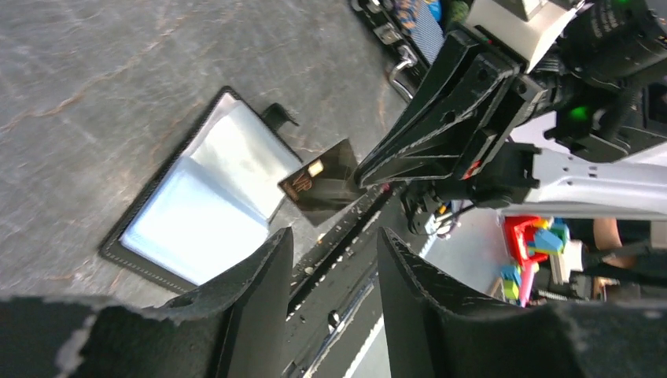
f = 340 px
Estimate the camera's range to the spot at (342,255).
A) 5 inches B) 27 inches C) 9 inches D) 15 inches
D
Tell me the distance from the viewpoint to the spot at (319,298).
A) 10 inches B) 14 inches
B
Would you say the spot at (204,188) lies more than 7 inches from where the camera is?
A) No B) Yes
B
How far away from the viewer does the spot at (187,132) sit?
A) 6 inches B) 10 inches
B
